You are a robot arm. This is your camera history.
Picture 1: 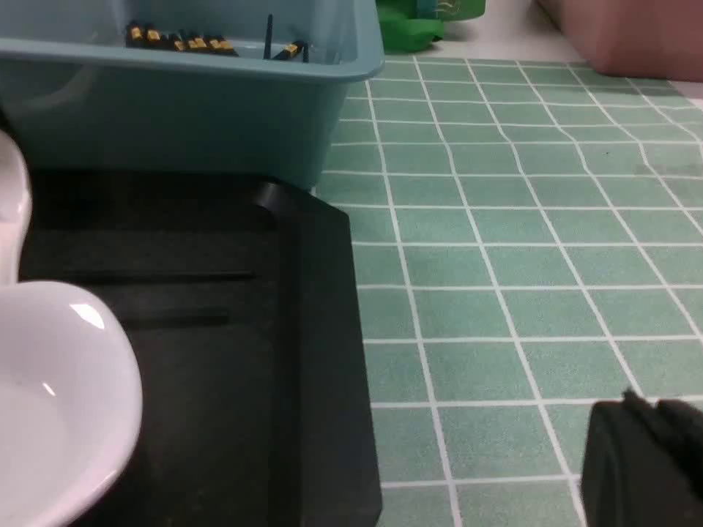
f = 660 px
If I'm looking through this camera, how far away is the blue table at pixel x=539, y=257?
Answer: 36.0 centimeters
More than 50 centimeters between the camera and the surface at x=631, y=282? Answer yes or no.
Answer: no
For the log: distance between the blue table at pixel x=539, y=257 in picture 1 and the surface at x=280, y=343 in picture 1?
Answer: 15.2 centimeters
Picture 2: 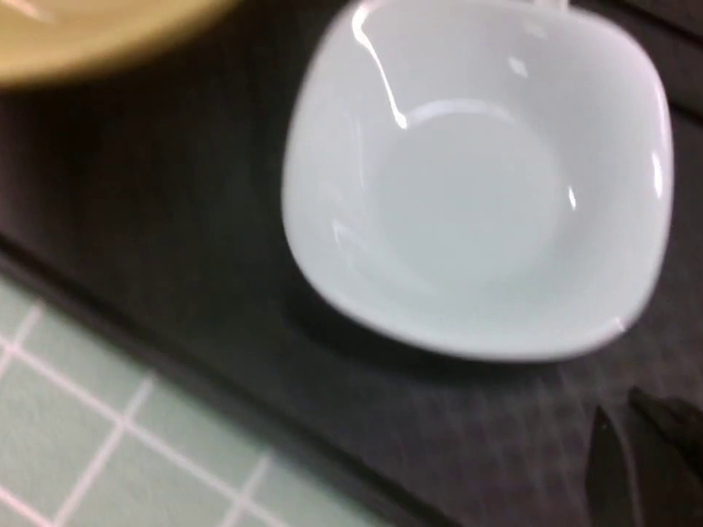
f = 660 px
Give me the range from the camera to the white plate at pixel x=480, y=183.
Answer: 24.2 centimeters
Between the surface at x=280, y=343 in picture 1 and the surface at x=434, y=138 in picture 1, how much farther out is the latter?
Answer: 16.6 centimeters
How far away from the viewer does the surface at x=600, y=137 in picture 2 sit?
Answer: 23.1 centimeters
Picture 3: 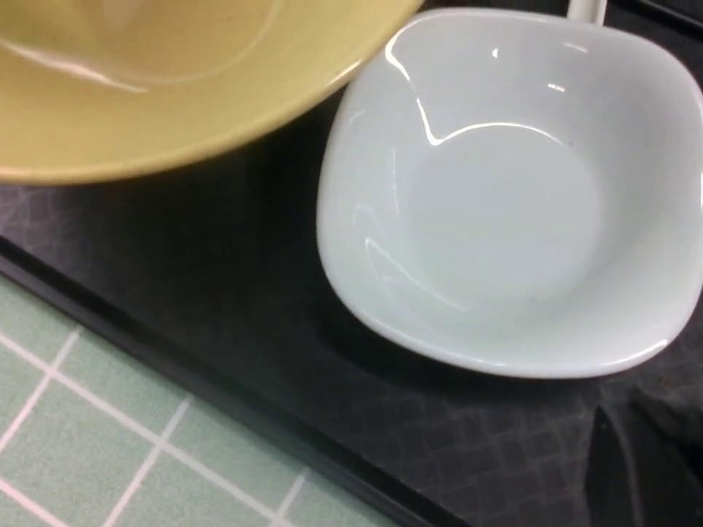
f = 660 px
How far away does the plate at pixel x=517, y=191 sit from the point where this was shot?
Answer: 23.8 centimeters
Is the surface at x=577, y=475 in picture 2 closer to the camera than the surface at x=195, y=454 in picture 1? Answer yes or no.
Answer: yes
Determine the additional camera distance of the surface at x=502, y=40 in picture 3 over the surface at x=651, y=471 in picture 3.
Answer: 14.7 centimeters
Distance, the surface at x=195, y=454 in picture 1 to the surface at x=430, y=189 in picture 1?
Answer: 22.6 centimeters
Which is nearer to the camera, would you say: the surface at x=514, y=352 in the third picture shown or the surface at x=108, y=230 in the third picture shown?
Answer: the surface at x=514, y=352 in the third picture shown
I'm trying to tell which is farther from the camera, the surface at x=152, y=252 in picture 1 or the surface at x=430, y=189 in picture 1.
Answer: the surface at x=430, y=189 in picture 1
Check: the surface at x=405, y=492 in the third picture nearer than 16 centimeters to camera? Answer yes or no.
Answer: no
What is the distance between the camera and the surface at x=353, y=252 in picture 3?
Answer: 21.7 centimeters
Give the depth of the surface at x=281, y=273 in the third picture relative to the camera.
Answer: 24.4 centimeters
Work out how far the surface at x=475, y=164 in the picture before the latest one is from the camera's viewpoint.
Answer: 24.4 centimeters
